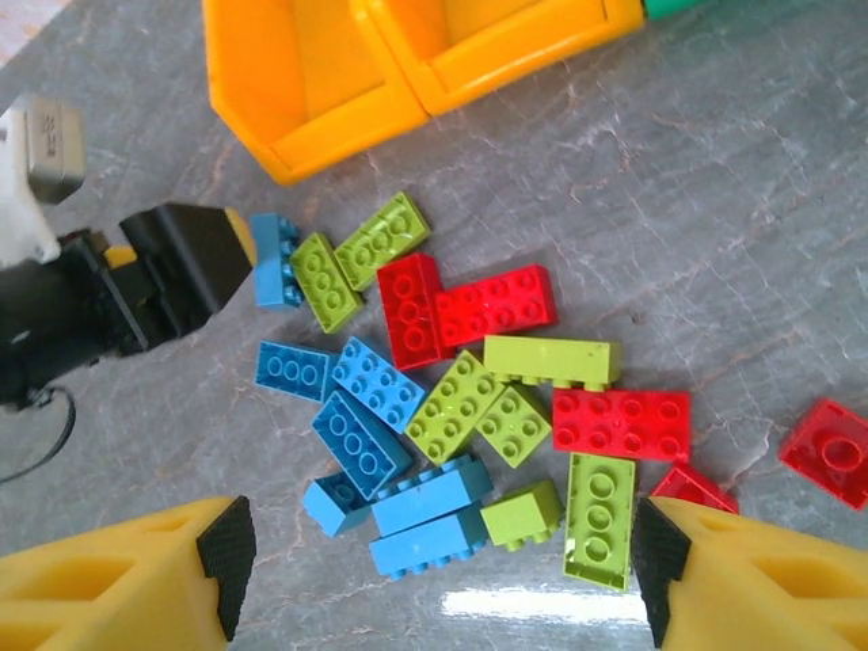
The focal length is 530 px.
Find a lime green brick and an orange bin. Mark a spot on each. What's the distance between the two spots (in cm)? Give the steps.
Lime green brick: at (601, 480), depth ≈ 26.7 cm
Orange bin: at (308, 84), depth ≈ 38.8 cm
Gap across the image ≈ 31.0 cm
Depth gap = 38.8 - 26.7 = 12.1 cm
Total distance = √(gap across the image² + depth gap²) = √(31.0² + 12.1²) = 33.3 cm
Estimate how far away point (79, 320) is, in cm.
24.7
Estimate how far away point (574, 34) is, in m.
0.259
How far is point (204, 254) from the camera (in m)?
0.271
